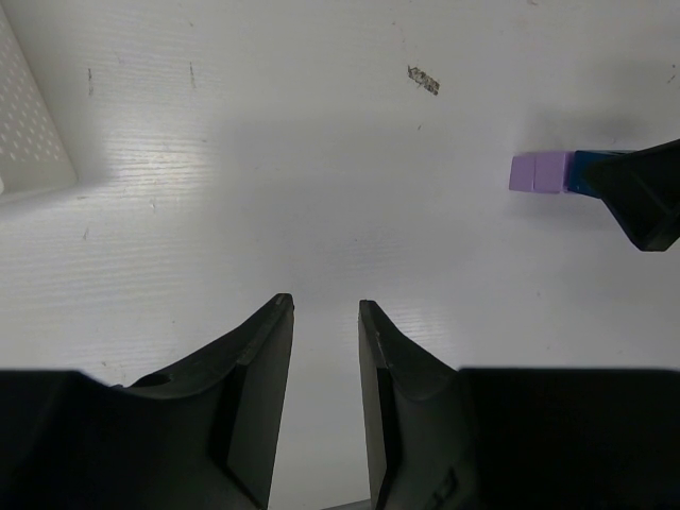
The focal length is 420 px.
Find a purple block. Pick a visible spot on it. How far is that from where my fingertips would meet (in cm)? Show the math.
Where the fingertips would meet: pixel (322, 305), depth ≈ 14.9 cm
Purple block: pixel (523, 169), depth ≈ 35.3 cm
Ahead = object depth - fingertip depth = 35.3 - 14.9 = 20.4 cm
Right of the fingertips ≈ 16.2 cm
Down from the fingertips ≈ -9.3 cm
Total distance = √(ahead² + right² + down²) = √(20.4² + 16.2² + (-9.3)²) = 27.7 cm
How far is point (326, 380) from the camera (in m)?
0.364
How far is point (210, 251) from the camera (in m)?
0.314
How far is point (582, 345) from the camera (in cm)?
43.7
